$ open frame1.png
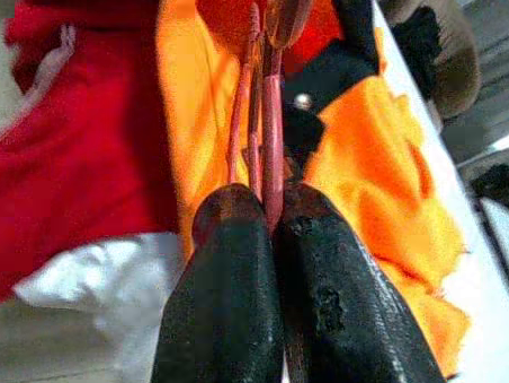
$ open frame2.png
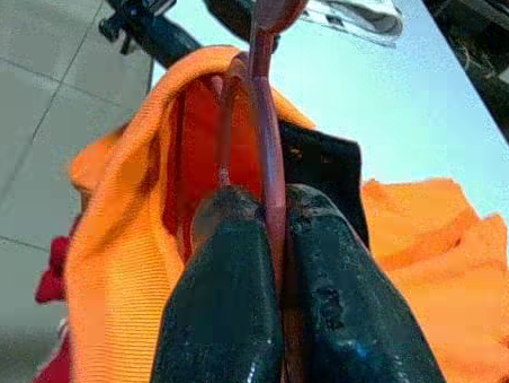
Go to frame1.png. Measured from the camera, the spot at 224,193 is 8.7 cm away.
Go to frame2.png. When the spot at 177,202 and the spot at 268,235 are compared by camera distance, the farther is the spot at 177,202.
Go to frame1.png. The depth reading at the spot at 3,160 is 27.8 cm.
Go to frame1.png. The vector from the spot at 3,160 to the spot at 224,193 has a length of 24.5 cm.
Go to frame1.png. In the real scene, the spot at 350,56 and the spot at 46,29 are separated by 20.0 cm, point to point.
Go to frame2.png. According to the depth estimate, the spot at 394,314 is 6.3 cm from the camera.
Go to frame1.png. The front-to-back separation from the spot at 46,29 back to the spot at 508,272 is 60.2 cm.
